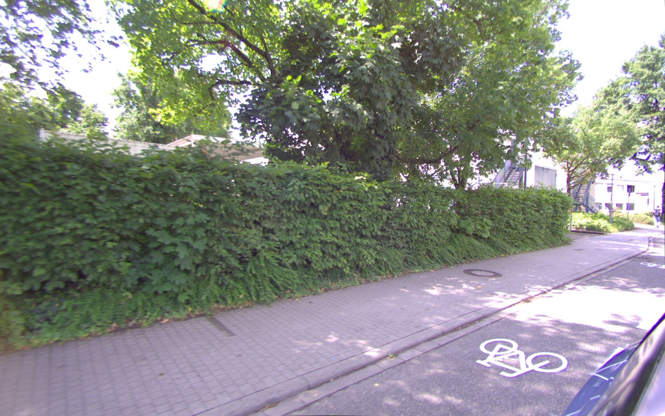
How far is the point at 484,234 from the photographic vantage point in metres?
9.40

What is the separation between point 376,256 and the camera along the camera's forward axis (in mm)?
6764

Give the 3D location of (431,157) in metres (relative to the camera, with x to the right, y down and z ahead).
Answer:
(3.63, -1.59, 12.13)

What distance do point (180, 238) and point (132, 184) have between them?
81 centimetres

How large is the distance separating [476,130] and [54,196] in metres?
8.32

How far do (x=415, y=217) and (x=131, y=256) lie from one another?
5225 mm

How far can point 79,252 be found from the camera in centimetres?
370

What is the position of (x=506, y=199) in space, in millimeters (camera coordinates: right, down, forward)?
(5194, -135, 10005)

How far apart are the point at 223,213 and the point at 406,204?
3.94m

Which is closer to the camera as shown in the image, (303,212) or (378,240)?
(303,212)

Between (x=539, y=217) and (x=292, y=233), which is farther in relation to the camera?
(x=539, y=217)

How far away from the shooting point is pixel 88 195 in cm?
380

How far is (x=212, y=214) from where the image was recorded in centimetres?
461

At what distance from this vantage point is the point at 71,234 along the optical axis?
369cm

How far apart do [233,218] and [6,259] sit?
2.36 metres

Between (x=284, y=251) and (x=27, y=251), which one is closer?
(x=27, y=251)

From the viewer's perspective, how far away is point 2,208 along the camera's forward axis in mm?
3359

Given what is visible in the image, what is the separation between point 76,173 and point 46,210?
467mm

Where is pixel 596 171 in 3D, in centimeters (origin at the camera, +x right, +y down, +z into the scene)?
(2004, -236, 2564)

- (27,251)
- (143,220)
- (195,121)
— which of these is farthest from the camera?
(195,121)

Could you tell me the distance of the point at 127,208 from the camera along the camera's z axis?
403cm

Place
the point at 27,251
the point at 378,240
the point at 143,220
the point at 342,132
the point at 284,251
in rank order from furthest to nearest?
the point at 342,132
the point at 378,240
the point at 284,251
the point at 143,220
the point at 27,251

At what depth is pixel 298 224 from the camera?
17.8 feet
